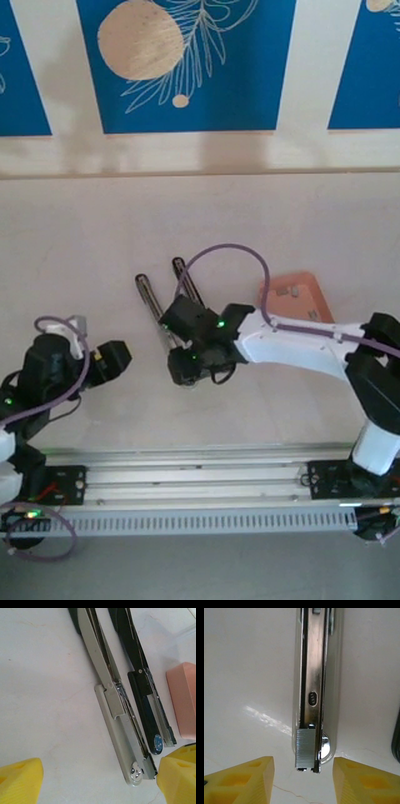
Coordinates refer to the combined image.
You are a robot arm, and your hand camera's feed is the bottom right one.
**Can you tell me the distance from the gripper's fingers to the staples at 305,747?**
1.2 centimetres

